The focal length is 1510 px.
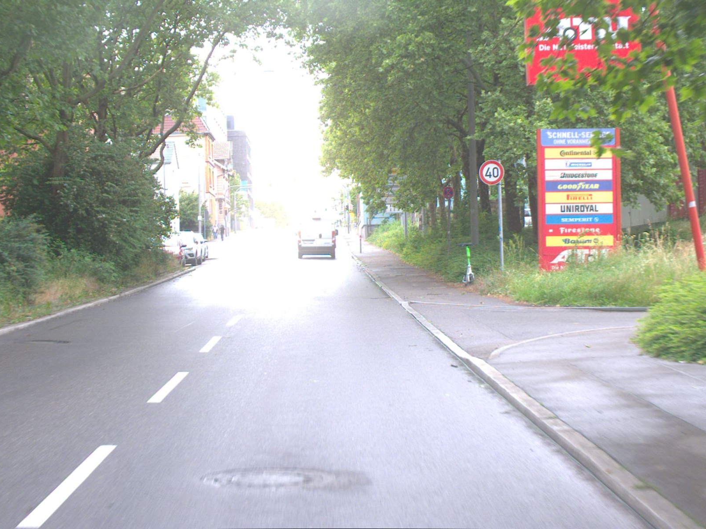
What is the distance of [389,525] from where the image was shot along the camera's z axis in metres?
8.11

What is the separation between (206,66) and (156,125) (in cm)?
637

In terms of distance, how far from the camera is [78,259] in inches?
1397

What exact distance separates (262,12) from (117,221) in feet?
67.4

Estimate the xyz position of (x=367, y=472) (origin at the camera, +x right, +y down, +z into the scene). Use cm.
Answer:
(10, 137, 1000)

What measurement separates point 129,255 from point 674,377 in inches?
1038

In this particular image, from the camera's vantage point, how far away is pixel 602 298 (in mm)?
29449

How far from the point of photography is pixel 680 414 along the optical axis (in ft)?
39.1

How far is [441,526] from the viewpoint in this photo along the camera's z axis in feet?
26.4

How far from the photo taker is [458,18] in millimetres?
42736

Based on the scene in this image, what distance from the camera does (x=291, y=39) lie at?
56508 mm

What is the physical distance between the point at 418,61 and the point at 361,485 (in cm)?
3335

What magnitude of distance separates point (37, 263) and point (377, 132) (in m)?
31.1

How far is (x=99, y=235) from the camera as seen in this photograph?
3848 cm

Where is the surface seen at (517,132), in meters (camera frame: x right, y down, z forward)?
(4.46, -3.54, 40.94)

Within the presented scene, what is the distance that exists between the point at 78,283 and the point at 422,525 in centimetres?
2487

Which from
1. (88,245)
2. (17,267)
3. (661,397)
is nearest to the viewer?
(661,397)

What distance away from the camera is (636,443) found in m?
10.6

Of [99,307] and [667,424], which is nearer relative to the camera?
[667,424]

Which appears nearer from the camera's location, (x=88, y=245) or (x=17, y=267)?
(x=17, y=267)

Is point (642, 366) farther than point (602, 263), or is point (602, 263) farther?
point (602, 263)

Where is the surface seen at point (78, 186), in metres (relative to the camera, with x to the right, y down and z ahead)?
(-7.06, -1.99, 38.86)

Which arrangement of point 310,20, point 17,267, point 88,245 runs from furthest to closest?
point 310,20 > point 88,245 > point 17,267
